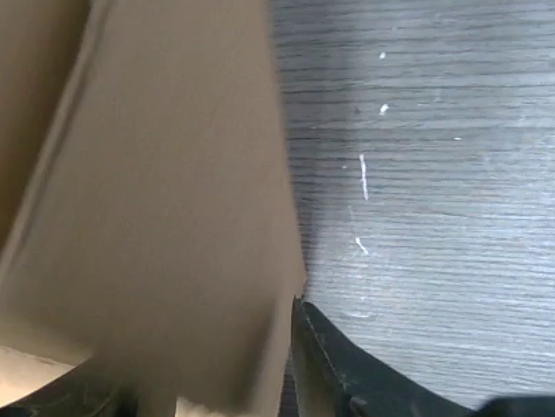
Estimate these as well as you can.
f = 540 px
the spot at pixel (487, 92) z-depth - 18.0 cm
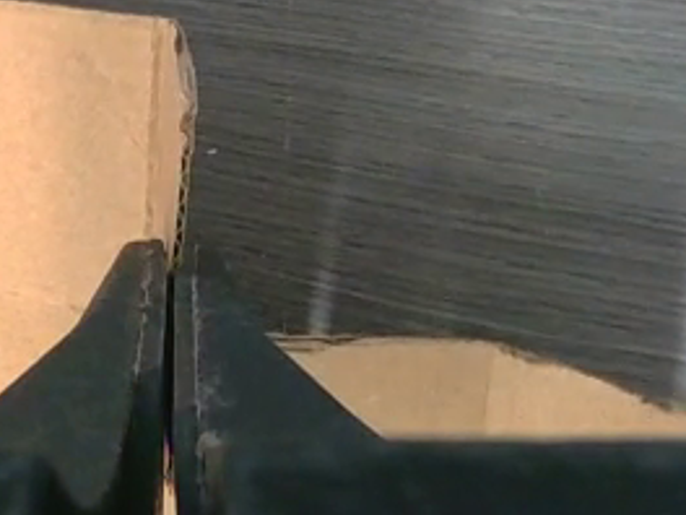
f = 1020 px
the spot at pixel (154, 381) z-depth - 9.6 cm
